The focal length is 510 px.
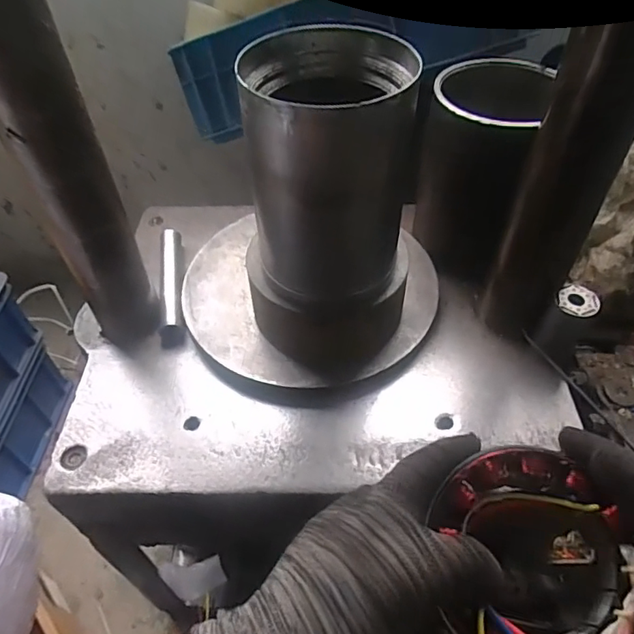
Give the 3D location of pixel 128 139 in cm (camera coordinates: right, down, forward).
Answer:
(-37.1, -34.9, 101.2)

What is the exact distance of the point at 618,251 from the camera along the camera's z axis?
0.613m

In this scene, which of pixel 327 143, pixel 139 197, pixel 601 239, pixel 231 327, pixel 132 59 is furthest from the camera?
pixel 139 197

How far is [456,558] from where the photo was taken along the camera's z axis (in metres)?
0.248

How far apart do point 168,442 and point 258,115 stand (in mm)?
285

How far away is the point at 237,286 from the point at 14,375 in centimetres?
51.6

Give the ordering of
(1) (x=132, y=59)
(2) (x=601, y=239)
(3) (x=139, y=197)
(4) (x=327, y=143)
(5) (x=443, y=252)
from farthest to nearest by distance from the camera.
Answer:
(3) (x=139, y=197), (1) (x=132, y=59), (2) (x=601, y=239), (5) (x=443, y=252), (4) (x=327, y=143)

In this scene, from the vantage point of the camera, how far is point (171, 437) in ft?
1.488

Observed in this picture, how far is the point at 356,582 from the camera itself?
24.2cm

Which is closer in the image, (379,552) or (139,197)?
(379,552)

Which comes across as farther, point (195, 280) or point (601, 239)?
point (601, 239)

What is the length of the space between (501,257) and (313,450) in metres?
0.246

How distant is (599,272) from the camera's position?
621 millimetres

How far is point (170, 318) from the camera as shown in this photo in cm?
51.5

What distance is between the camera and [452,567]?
245 millimetres

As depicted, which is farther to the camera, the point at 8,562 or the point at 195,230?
the point at 195,230

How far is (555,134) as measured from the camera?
1.229 feet

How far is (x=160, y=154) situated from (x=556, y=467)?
0.960 meters

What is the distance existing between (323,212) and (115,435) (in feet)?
0.893

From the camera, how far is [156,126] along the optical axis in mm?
992

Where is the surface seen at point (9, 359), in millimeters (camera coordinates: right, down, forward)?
(-498, 68, 831)

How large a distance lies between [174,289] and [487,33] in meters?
0.449

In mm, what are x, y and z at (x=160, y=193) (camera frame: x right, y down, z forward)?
(-335, -265, 1100)
